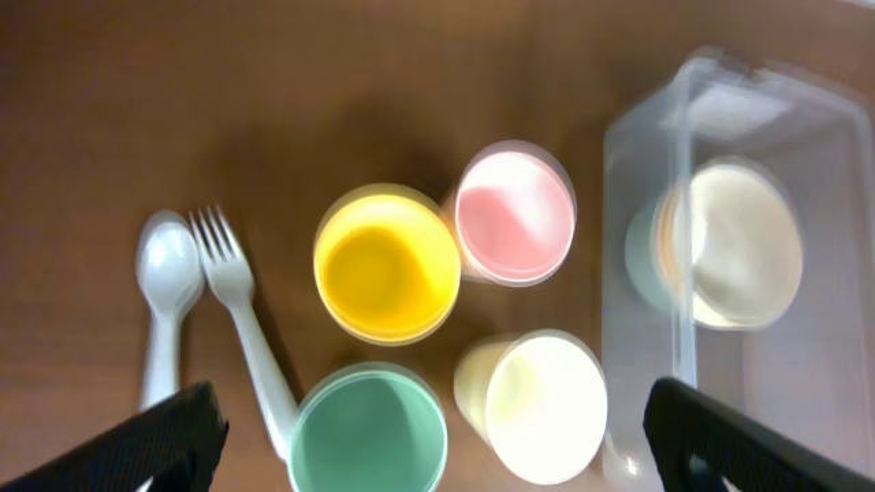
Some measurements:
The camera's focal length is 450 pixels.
1. Sweeping across the image from its right edge, which of the pink cup at (512, 205) or the white fork at (226, 267) would the gripper draw level with first?
the pink cup
2. Suppose a pointer is wrongly resting on the white fork at (226, 267) instead of the green cup at (369, 439). To fix it, should it slide left or right in the picture?
right
3. If a push sent the yellow cup at (387, 265) sliding toward the white spoon at (168, 260), which direction would it head from the camera's viewpoint, left or right?
left
4. Which way should the white spoon at (168, 260) be pushed to move it toward the middle of the photo, left or right?
right
5. If you traced a finger across the picture starting from its left side, would it hit the green cup at (369, 439) after the pink cup at (512, 205)?
no
